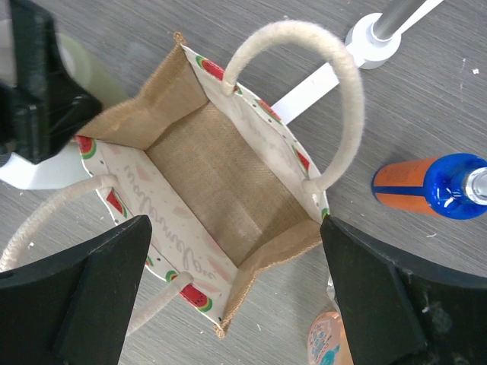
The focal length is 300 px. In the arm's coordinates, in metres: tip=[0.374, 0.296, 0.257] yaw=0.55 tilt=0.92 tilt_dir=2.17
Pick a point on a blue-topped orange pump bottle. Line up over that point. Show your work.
Blue-topped orange pump bottle: at (447, 185)
Where the gripper would land: (249, 208)
Offset right in the image ≈ 0.163 m
Offset up in the image ≈ 0.022 m
Image right, in the arm's axes = (cos(yaw), sin(yaw)) = (cos(0.55), sin(0.55)) = (0.853, 0.523)
Image up, in the arm's axes = (-sin(yaw), cos(yaw)) = (-0.523, 0.853)
Move = offset right × image right + offset up × image up = 0.163 × (0.853, 0.523) + 0.022 × (-0.523, 0.853) = (0.128, 0.104) m
Target = tip + move = (0.374, 0.296) + (0.128, 0.104) = (0.502, 0.400) m
Length of the move = √(0.128² + 0.104²) = 0.165 m
Already lined up (within 0.02 m)? 0.165 ≥ 0.02, so no
